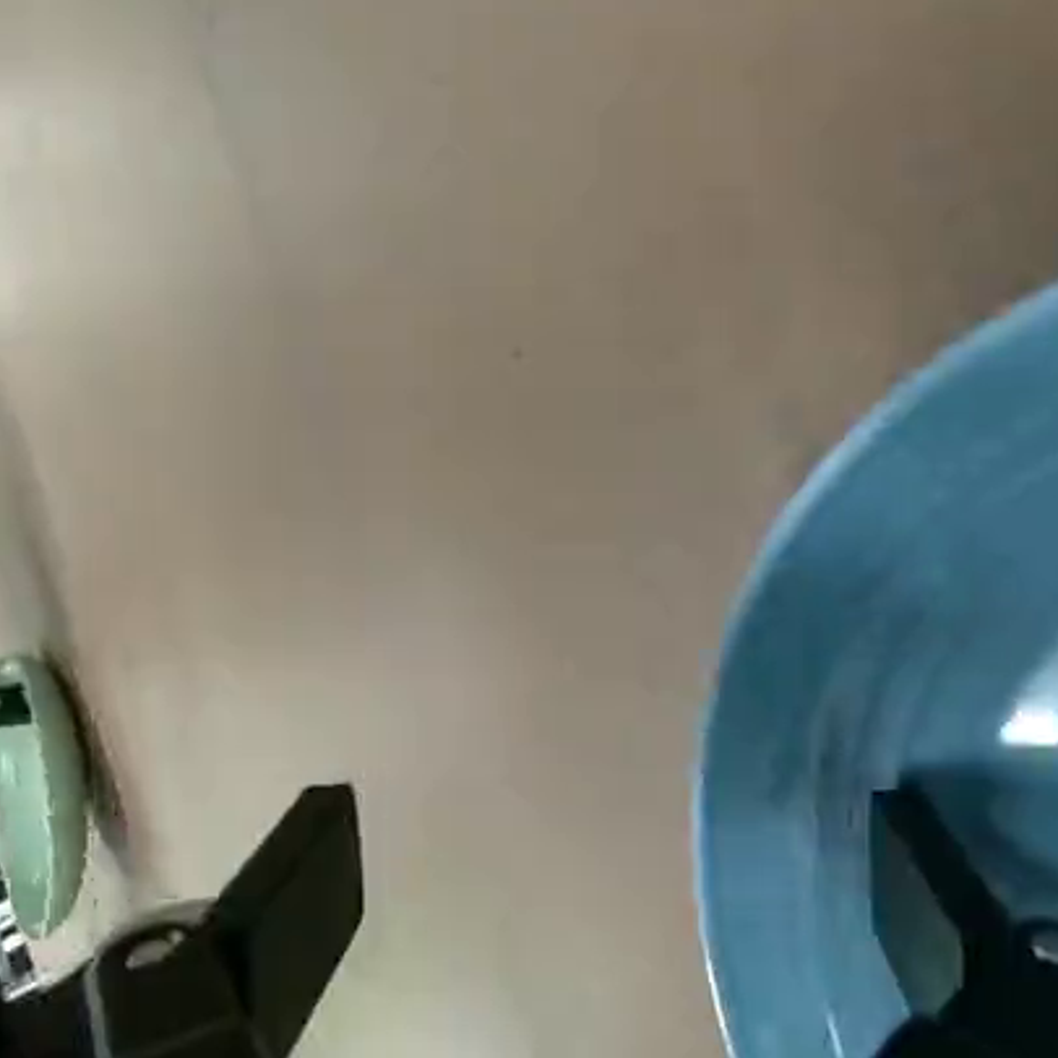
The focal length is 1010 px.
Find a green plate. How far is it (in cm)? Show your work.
Position in the image: (37, 759)
Edge pixels: (29, 658), (51, 931)
Span in pixels = √((51 - 29)² + (931 - 658)²) = 274 px
Real span ≈ 16.4 cm
Distance from the camera = focal length · real span / span in pixels = 1010 · 16.4 / 274 = 60.5 cm
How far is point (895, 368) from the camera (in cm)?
12.9
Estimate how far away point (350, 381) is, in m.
0.244
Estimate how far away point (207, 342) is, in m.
0.311
